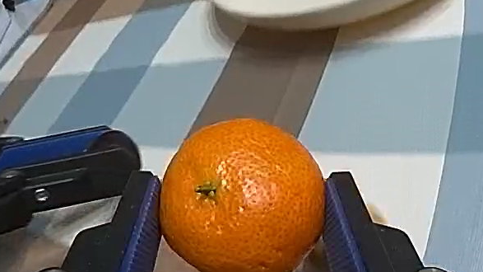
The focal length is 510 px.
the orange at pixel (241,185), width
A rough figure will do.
Approx. 0.04m
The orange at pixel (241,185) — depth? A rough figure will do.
Approx. 0.11m
